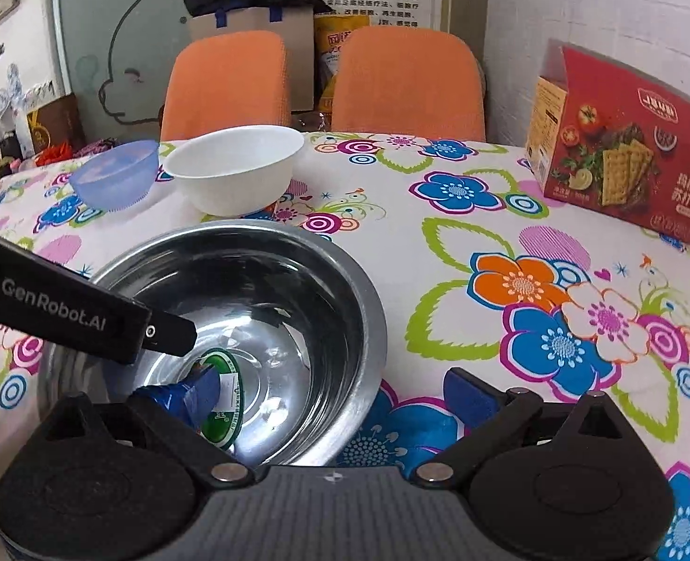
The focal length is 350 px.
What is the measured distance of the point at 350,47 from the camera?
0.702 metres

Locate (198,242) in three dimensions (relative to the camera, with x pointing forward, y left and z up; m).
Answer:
(0.154, 0.069, 0.018)

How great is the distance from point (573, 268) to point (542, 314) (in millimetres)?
66

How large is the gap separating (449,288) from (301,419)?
121mm

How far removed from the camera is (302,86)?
98.4 centimetres

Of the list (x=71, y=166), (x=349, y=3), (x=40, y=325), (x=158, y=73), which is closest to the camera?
(x=40, y=325)

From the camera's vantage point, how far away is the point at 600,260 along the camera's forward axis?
8.90 inches

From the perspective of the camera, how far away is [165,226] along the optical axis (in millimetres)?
258

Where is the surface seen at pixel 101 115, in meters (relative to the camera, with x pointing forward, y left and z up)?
(1.247, 1.161, 0.799)

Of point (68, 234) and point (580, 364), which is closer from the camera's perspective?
point (580, 364)

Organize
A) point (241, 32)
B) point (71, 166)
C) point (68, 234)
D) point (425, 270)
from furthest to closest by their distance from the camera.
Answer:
point (241, 32)
point (71, 166)
point (68, 234)
point (425, 270)

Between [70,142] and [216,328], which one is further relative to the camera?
[70,142]

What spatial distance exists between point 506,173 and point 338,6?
3.469ft

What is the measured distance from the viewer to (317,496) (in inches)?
1.96

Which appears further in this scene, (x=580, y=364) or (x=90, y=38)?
(x=90, y=38)

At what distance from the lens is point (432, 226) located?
9.96 inches

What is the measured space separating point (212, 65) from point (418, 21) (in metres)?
0.752

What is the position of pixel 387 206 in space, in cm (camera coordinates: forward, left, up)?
(27.4, -3.3, 5.9)

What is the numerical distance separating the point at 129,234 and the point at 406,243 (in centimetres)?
22.1

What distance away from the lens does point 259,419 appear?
0.128 m

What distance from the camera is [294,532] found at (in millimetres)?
41

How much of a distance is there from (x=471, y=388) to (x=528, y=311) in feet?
0.352

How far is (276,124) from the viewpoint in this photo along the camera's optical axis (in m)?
0.742
